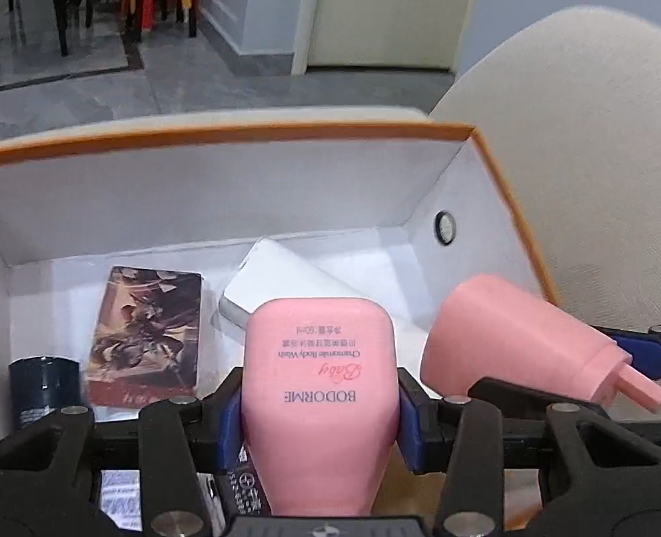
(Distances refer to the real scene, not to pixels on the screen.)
Query: What is the distance between the point at (306, 398) and the point at (11, 215), measured point to point?
Result: 23.6 centimetres
Query: How far away from the viewer does the point at (11, 215) sit?
Result: 26.0 centimetres
Query: Give me the difference in range between the point at (135, 30) and the point at (560, 242), the first being farther.
Result: 146.2 centimetres
Query: In terms of depth, which comes first from the camera: the point at (437, 4) or the point at (462, 482)?
Result: the point at (462, 482)
Query: Straight-line distance, the point at (135, 30) to the point at (354, 502)?
Result: 221.1 centimetres
Query: the point at (354, 502) further than 21 centimetres from cam
(yes/no)
Result: no
